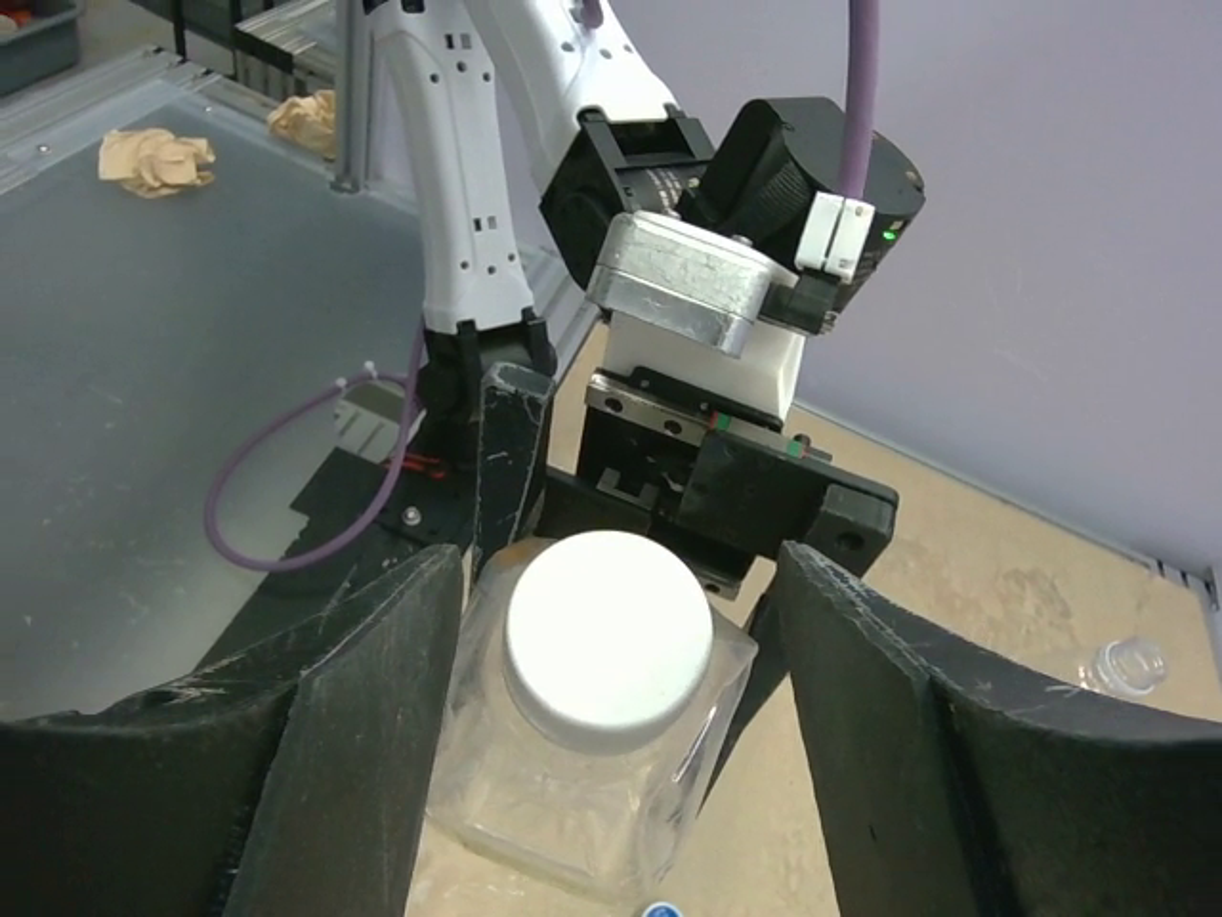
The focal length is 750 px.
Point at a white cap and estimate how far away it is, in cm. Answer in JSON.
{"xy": [608, 619], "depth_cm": 13.8}
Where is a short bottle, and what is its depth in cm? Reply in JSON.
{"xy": [600, 679], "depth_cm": 13.3}
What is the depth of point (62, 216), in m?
0.648
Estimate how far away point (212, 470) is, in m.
0.544
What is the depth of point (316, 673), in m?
0.083
